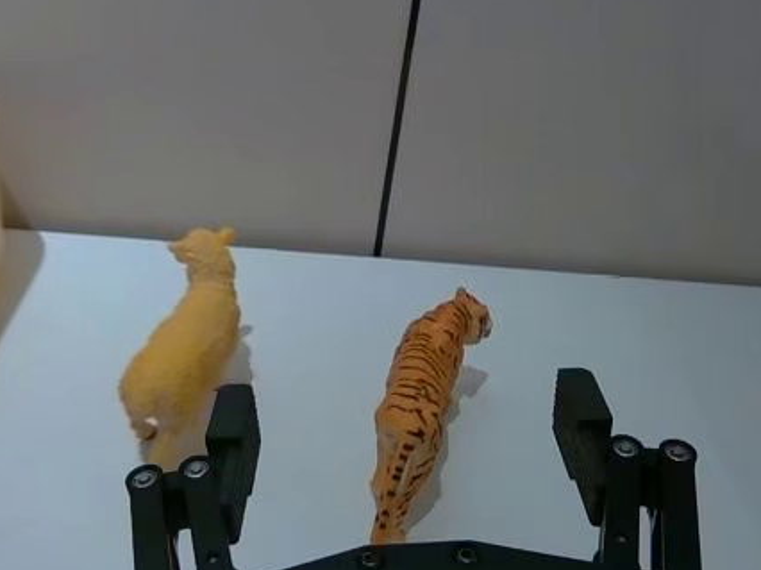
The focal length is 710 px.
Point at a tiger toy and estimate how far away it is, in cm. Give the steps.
Position in the image: (426, 399)
Endpoints: (381, 401), (446, 426)
Span in pixels = √((446 − 381)² + (426 − 401)²) = 70 px
Real span ≈ 2.4 cm
Depth = focal length × real span / span in pixels = 710 × 2.4 / 70 = 24.3 cm
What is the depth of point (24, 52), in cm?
32.2
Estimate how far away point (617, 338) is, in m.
0.357
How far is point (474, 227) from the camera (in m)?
0.385
